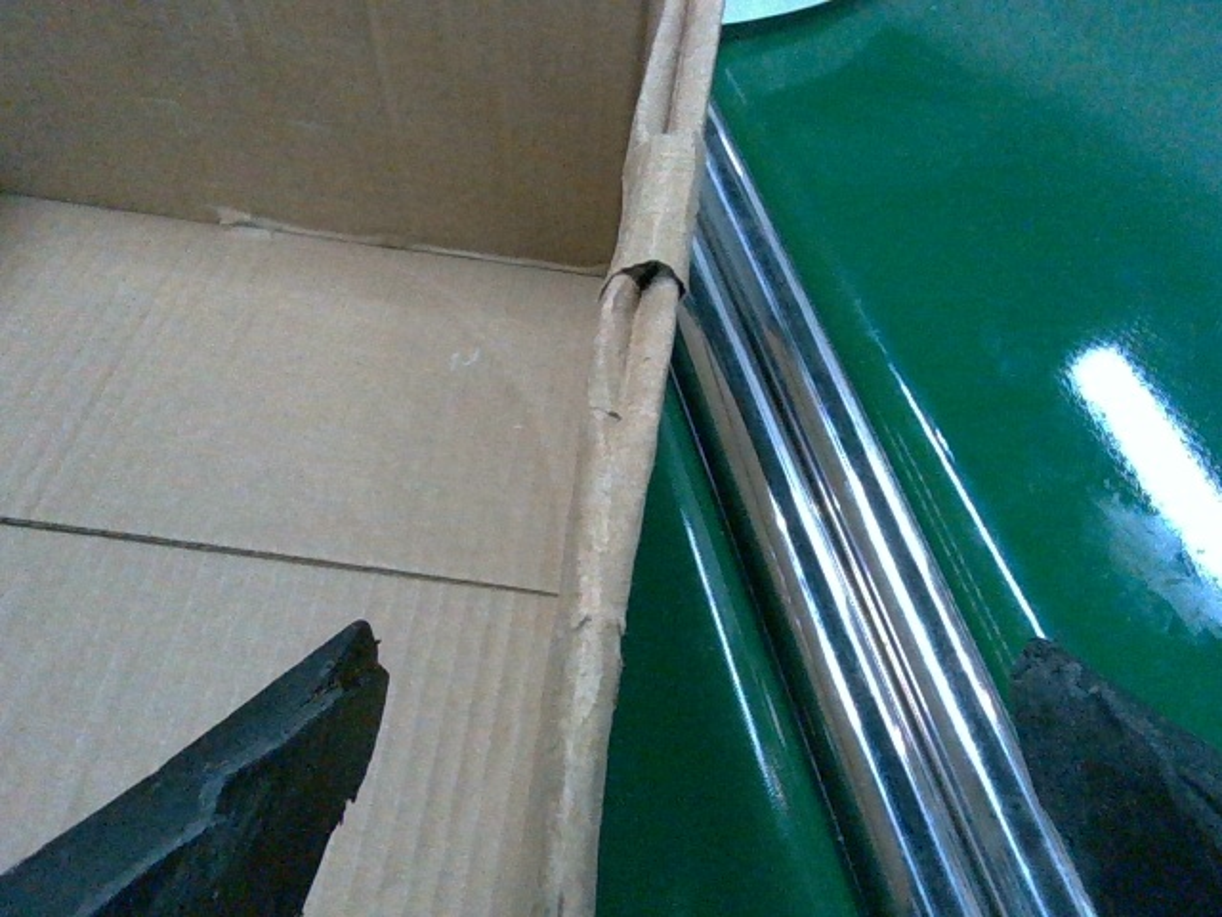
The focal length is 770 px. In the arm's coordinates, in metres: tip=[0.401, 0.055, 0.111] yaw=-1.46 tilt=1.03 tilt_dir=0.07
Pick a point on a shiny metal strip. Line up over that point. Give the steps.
Shiny metal strip: pixel (823, 631)
Spot straight below the gripper: (620, 792)
Error right in the image ~ 0.074 m
Error up in the image ~ 0.056 m
Image right, in the arm's axes = (cos(yaw), sin(yaw)) = (cos(-1.46), sin(-1.46)) = (0.111, -0.994)
Image up, in the arm's axes = (-sin(yaw), cos(yaw)) = (0.994, 0.111)
Move = error right * image right + error up * image up = 0.074 * (0.111, -0.994) + 0.056 * (0.994, 0.111) = (0.064, -0.067) m
New position = tip + move = (0.401, 0.055) + (0.064, -0.067) = (0.465, -0.012) m
Length of the move = sqrt(0.064**2 + (-0.067)**2) = 0.093 m
Already lined up (within 0.02 m)? 0.093 >= 0.02, so no
